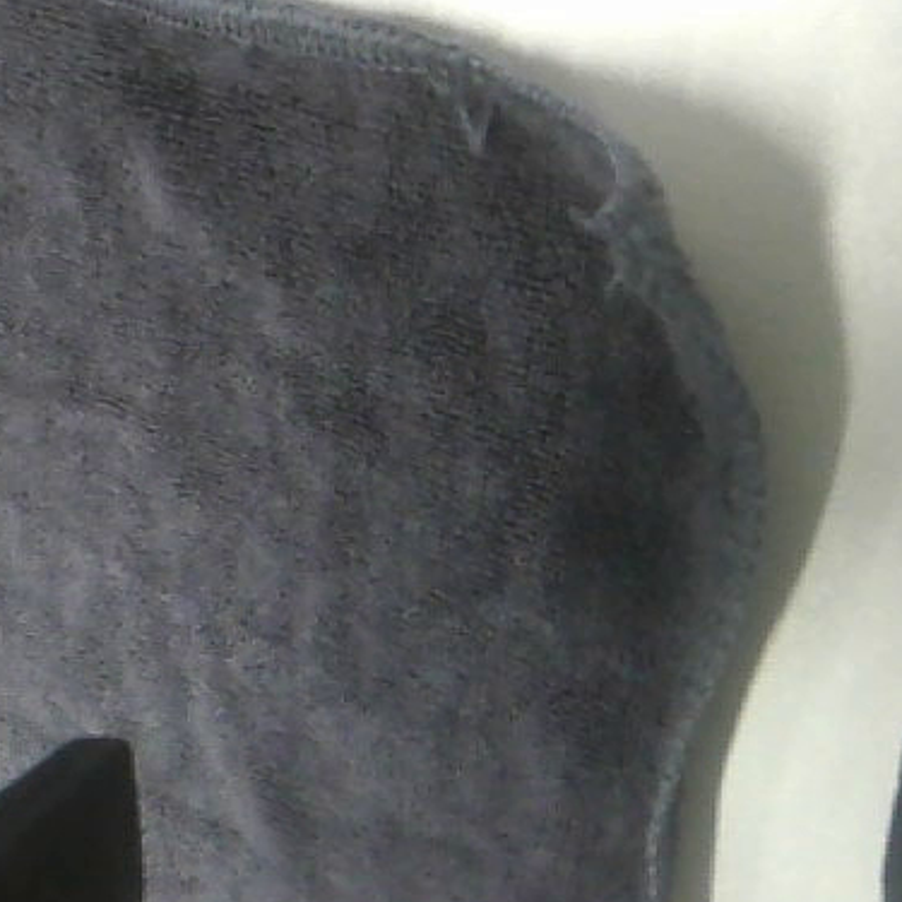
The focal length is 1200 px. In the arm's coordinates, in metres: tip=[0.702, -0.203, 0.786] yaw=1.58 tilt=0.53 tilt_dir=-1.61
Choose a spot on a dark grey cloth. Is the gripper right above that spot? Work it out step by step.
Dark grey cloth: at (244, 398)
Going straight down, the gripper lands at: (660, 664)
Offset right in the image: about -0.074 m
Offset up in the image: about 0.024 m
Image right, in the arm's axes = (cos(yaw), sin(yaw)) = (cos(1.58), sin(1.58)) = (-0.009, 1.000)
Image up, in the arm's axes = (-sin(yaw), cos(yaw)) = (-1.000, -0.009)
Move = offset right * image right + offset up * image up = -0.074 * (-0.009, 1.000) + 0.024 * (-1.000, -0.009) = (-0.023, -0.074) m
Goal = tip + move = (0.702, -0.203) + (-0.023, -0.074) = (0.679, -0.277) m
Distance to move = sqrt((-0.023)^2 + (-0.074)^2) = 0.077 m
Lined up (within 0.02 m)? 0.077 >= 0.02, so no
